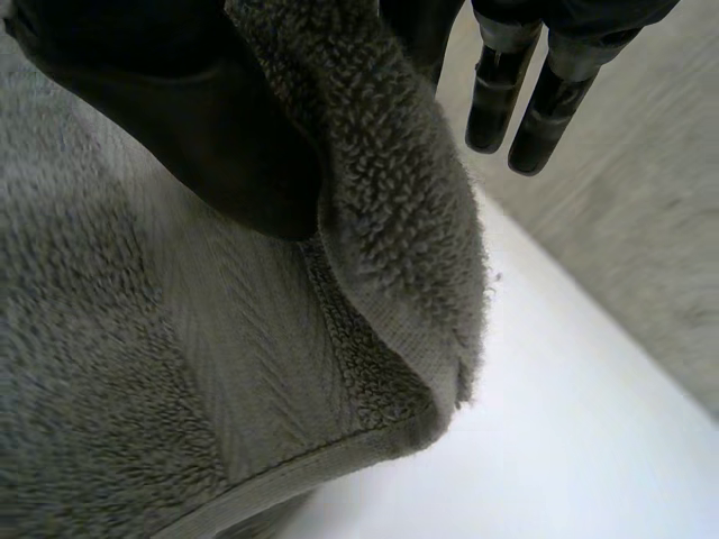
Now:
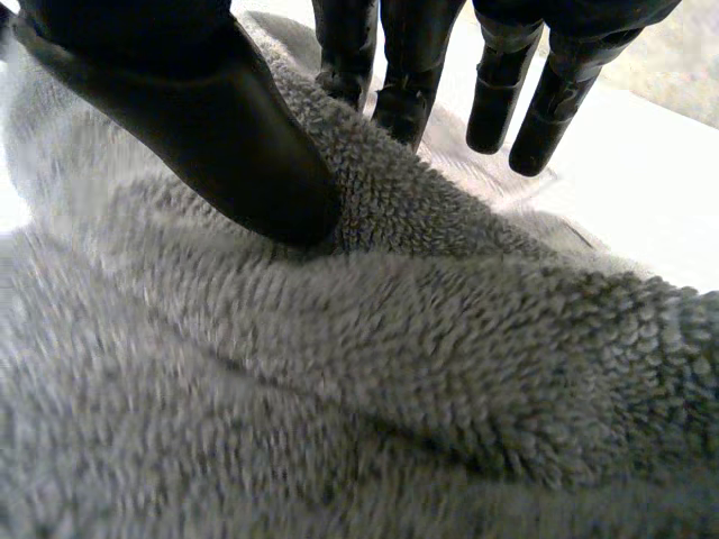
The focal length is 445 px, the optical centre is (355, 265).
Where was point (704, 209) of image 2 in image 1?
[505, 295]
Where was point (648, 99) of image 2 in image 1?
[492, 199]
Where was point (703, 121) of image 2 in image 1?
[522, 228]
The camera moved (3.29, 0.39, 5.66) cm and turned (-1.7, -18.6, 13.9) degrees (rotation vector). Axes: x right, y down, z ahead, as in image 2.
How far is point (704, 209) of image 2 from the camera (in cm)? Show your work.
Match in image 1: (505, 295)
Lens distortion: small
With the camera's turn undone = (505, 295) rotated by (1.7, 18.6, -13.9) degrees = (693, 222)
Parallax in y = 222 - 209 = 13 px
Pixels from centre = 222 - 265 = -43 px
Depth = (focal length * move down - pixels from centre * move ahead) / parallax = (445 * 0.39 - (-43) * 5.66) / 13 = (173.55 - (-243.38)) / 13 = 416.93 / 13 = 32.1 cm
